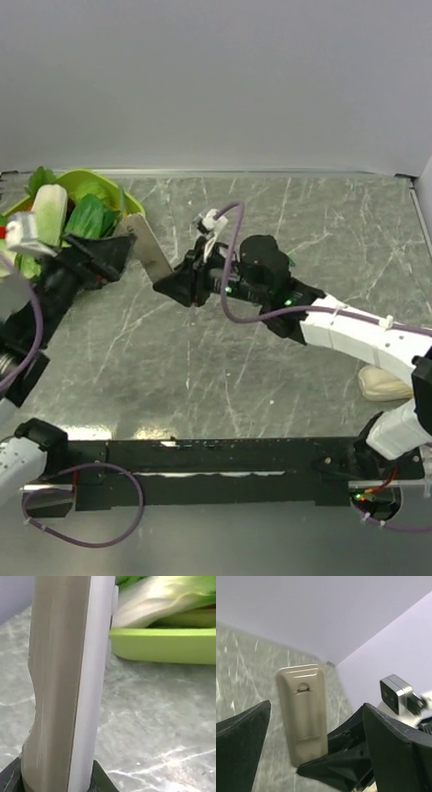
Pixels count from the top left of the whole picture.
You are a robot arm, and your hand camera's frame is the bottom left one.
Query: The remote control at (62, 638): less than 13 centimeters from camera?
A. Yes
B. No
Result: A. Yes
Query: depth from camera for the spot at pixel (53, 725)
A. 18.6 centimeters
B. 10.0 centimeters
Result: B. 10.0 centimeters
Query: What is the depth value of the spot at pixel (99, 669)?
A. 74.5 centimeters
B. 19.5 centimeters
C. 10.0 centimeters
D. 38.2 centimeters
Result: C. 10.0 centimeters
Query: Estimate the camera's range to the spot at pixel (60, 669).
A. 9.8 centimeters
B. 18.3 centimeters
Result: A. 9.8 centimeters
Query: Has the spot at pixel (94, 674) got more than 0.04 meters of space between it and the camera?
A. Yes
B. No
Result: A. Yes
